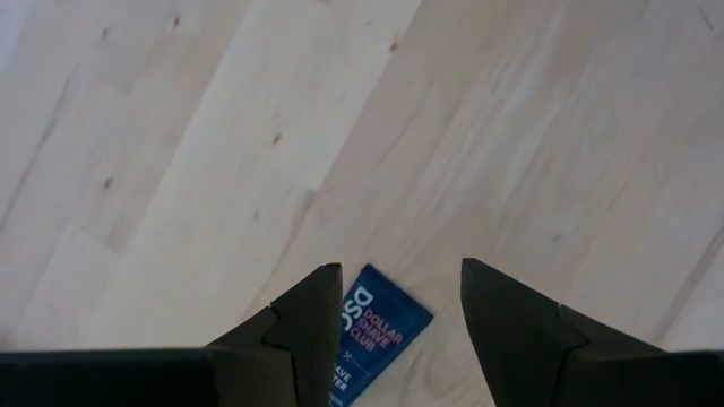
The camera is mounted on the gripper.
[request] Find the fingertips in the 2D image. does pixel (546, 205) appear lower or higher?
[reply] Higher
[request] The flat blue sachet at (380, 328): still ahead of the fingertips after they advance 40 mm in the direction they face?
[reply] Yes
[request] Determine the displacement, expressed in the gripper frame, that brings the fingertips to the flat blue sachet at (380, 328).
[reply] Left by 2 mm; down by 75 mm; forward by 68 mm
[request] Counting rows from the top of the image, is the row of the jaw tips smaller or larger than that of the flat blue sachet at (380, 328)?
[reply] Smaller
